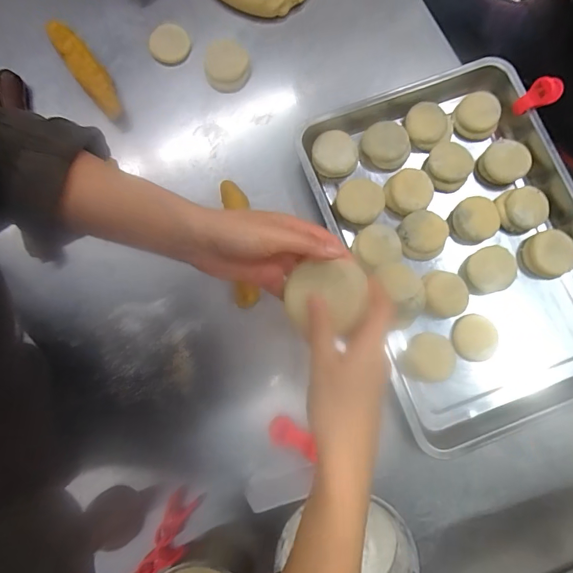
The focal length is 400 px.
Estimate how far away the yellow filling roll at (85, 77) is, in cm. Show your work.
Edge pixels: (49, 21), (123, 116)
Real size ~ 18.3 cm
Size in pixels = sqrt((123 - 49)**2 + (116 - 21)**2) = 120 px
Distance from the camera = focal length * real size / size in pixels = 400 * 18.3 / 120 = 61.0 cm
